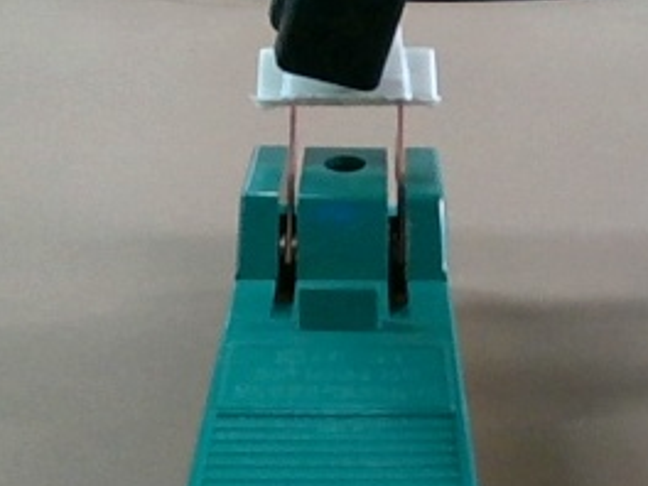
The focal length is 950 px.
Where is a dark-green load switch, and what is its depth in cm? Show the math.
Pixel: (332, 447)
Edge pixels: (202, 418), (470, 418)
Size in the image = 470 - 202 = 268 px
Physical size ~ 4.3 cm
Depth = focal length * physical size / size in the image = 950 * 4.3 / 268 = 15.2 cm
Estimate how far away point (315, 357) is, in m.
0.167
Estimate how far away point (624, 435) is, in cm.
19.8
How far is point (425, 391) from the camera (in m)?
0.160
